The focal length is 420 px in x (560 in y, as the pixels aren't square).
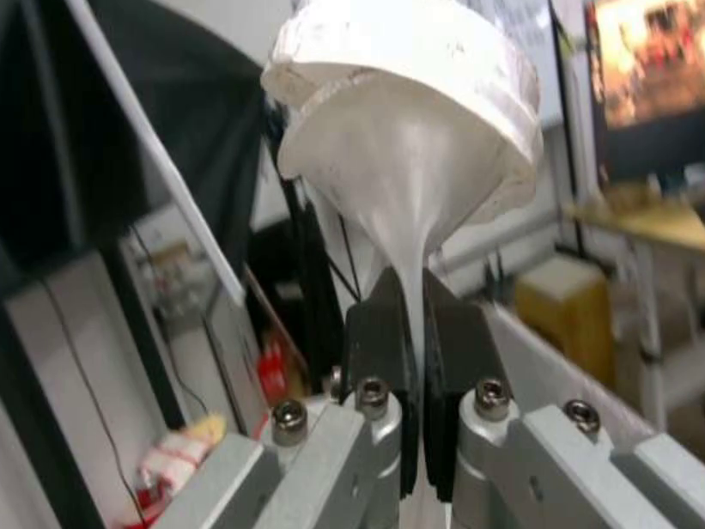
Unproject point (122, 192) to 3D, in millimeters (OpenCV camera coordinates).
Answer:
(-535, -125, 989)

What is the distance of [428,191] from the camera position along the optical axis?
12.2cm

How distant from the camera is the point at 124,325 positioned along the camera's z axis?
116.4cm

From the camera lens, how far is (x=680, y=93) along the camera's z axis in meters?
0.963

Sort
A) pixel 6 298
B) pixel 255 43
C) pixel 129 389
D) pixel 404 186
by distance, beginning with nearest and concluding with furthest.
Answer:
pixel 404 186
pixel 6 298
pixel 129 389
pixel 255 43

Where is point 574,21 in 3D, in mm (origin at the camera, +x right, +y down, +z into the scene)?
(1315, -1086, 2416)

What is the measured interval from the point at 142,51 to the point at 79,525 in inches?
29.52

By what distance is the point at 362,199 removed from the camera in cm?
12.9

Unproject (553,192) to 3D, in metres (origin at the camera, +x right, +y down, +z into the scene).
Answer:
(1.397, -0.375, 2.834)

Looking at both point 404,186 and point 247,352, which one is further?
point 247,352

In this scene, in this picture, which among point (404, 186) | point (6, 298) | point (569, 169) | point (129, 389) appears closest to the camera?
point (404, 186)

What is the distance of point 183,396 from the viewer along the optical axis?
135.9 cm

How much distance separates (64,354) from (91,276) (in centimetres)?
21.9

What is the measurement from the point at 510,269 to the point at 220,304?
1950 mm

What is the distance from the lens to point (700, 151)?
38.26 inches

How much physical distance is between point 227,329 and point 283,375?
27.97 inches

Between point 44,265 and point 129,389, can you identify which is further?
point 129,389

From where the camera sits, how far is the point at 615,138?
1059 mm

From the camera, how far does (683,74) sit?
0.952 m

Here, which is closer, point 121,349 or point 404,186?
point 404,186

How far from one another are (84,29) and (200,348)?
0.975 meters

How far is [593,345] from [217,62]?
5.553ft

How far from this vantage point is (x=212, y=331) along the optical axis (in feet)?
5.537
